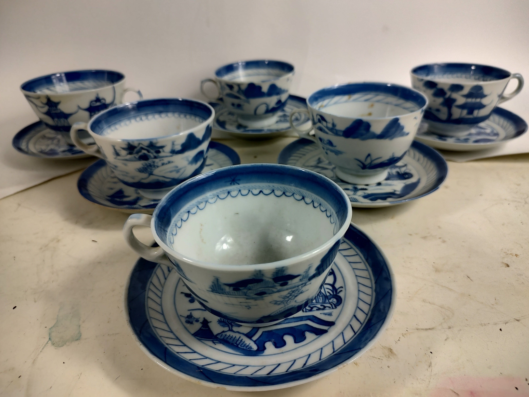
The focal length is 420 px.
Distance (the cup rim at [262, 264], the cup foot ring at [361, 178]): 7 inches
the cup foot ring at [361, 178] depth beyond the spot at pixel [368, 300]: 4 inches
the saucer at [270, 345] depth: 8 inches
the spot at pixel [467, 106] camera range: 15 inches
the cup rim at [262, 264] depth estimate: 7 inches
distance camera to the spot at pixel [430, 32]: 19 inches
